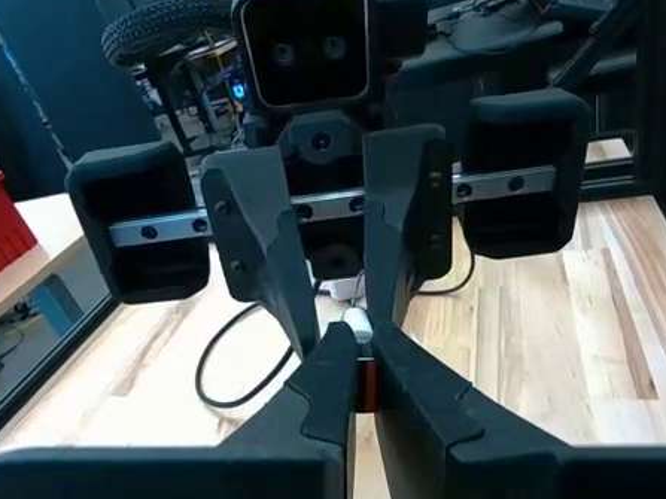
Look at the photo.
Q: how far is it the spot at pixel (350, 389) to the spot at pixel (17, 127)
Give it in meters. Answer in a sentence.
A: Measured point to point, the spot at pixel (350, 389) and the spot at pixel (17, 127) are 4.035 metres apart.
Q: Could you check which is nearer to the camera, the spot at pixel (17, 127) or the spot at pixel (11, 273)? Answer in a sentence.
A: Between the spot at pixel (17, 127) and the spot at pixel (11, 273), the one more in the foreground is the spot at pixel (11, 273).
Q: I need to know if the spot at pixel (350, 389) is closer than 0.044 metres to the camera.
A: No.
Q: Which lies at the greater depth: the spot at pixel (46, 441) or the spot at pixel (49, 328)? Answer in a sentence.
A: Of the spot at pixel (46, 441) and the spot at pixel (49, 328), the one farther from the camera is the spot at pixel (49, 328).
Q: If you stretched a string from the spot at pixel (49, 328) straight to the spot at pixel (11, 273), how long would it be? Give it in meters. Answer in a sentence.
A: A straight line from the spot at pixel (49, 328) to the spot at pixel (11, 273) would be 1.655 metres long.
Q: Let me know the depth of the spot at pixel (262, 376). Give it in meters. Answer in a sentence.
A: The z-distance from the camera to the spot at pixel (262, 376) is 0.505 metres.
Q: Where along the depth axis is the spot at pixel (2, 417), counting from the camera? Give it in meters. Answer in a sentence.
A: From the lens, the spot at pixel (2, 417) is about 0.551 metres away.
